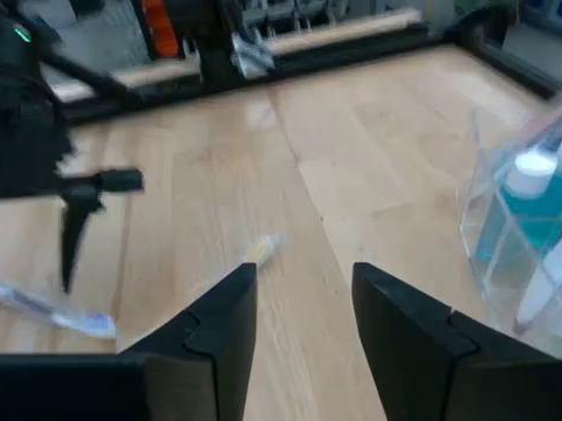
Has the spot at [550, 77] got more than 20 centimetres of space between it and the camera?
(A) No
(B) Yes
(B) Yes
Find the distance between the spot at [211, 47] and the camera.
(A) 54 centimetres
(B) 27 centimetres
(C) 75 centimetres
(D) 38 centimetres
(A) 54 centimetres
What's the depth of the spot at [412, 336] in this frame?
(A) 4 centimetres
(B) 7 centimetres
(B) 7 centimetres
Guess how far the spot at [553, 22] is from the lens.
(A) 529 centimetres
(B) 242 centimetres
(B) 242 centimetres
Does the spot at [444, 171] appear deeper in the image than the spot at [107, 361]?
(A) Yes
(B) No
(A) Yes
